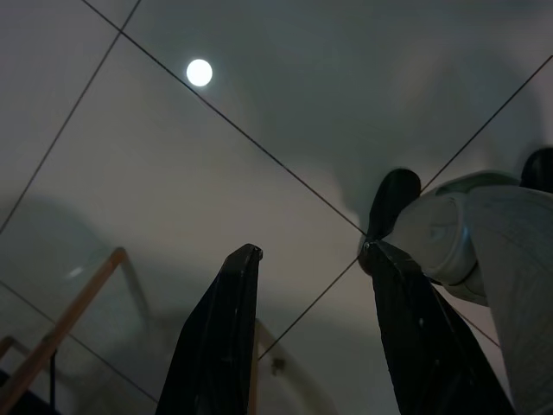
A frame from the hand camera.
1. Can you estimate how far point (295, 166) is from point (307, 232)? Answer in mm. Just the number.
122
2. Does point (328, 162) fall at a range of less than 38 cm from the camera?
No.
